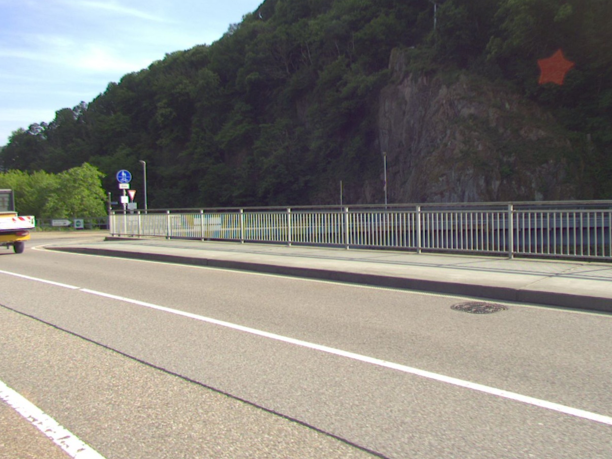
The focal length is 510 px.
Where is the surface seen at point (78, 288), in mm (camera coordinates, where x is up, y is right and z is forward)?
(-1116, -4456, 10607)

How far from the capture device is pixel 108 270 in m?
13.6

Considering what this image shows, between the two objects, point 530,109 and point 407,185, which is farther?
point 407,185

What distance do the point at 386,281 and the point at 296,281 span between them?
193 cm

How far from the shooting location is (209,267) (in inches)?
525

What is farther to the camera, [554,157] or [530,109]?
[530,109]

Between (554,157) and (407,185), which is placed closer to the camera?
(554,157)

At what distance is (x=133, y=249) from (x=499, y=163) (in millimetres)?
55713

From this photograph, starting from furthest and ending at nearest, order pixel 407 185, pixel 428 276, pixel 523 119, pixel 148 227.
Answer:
pixel 407 185 > pixel 523 119 > pixel 148 227 > pixel 428 276

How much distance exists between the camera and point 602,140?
192 feet

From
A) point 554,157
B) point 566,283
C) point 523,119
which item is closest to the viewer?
point 566,283

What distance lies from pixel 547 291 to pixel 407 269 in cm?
328

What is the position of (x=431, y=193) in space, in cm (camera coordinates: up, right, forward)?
(466, 1667, 6567)

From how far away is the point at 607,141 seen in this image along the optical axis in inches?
2387

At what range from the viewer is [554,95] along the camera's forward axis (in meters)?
63.7

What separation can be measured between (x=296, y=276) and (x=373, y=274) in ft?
6.64

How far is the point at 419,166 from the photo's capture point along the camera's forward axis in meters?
74.5

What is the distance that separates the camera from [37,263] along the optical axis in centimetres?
1676

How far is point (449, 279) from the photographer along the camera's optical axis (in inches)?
335

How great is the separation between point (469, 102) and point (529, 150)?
38.1 feet

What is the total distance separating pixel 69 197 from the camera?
185ft

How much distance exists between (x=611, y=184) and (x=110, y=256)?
6032 centimetres

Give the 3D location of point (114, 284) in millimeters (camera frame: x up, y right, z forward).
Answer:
(-1081, -3839, 10796)
